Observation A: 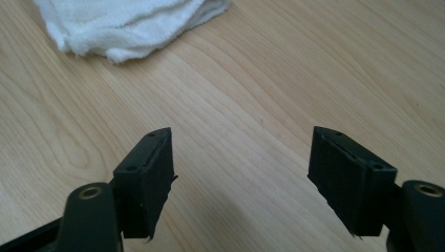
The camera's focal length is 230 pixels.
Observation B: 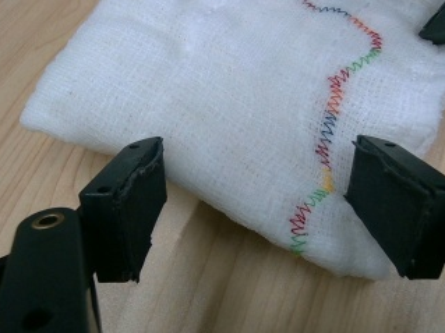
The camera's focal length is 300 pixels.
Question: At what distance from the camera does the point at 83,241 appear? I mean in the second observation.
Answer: The point at 83,241 sits 2.5 inches from the camera.

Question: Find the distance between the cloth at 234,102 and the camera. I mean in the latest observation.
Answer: In camera coordinates, the cloth at 234,102 has a depth of 3.9 inches.

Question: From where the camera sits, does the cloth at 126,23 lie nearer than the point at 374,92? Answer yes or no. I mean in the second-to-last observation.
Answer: yes

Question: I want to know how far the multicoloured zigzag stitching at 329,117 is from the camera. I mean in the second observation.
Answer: Measured from the camera, the multicoloured zigzag stitching at 329,117 is 4.0 inches away.

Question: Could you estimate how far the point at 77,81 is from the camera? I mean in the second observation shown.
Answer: From the lens, the point at 77,81 is about 4.4 inches away.

